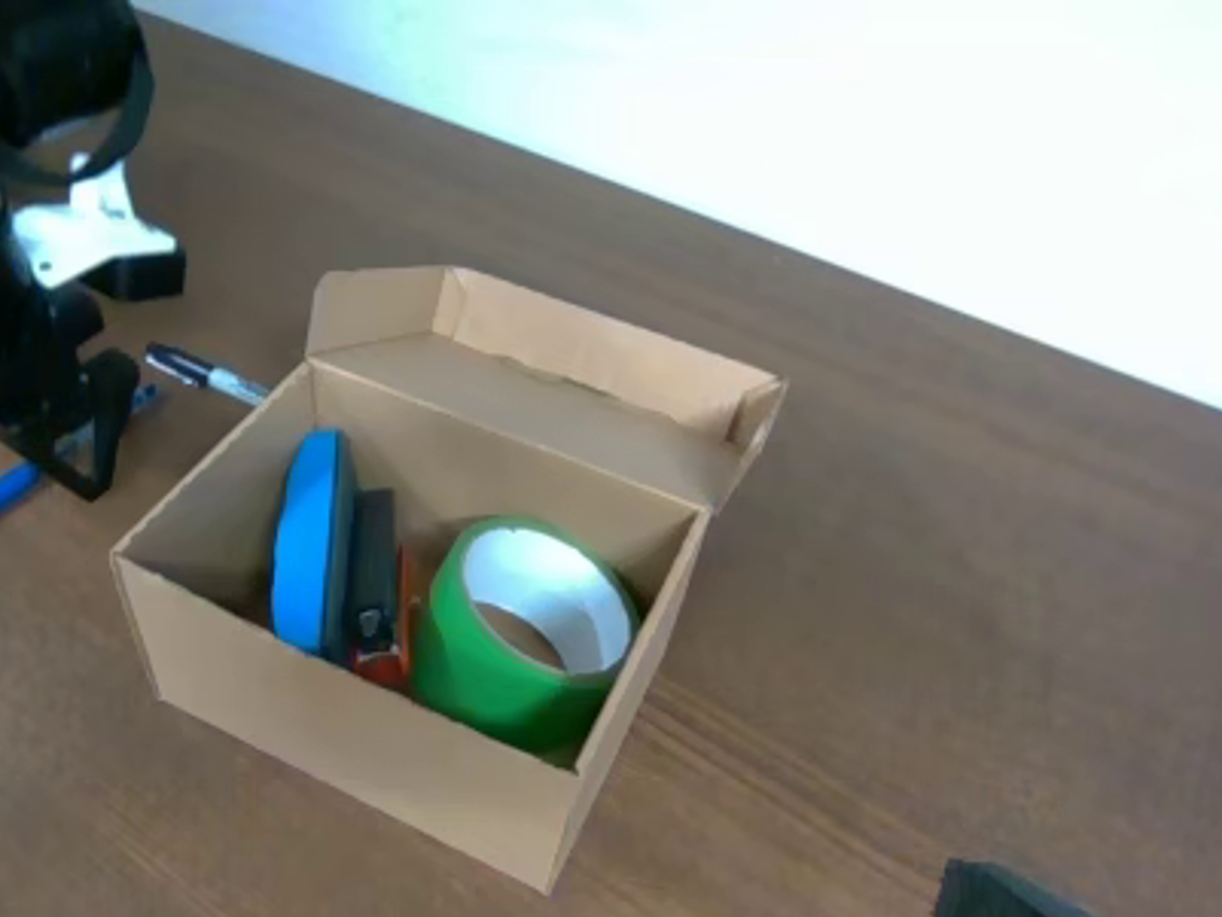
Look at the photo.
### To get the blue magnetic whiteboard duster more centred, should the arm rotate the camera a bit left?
yes

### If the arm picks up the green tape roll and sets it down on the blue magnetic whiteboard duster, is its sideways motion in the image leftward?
yes

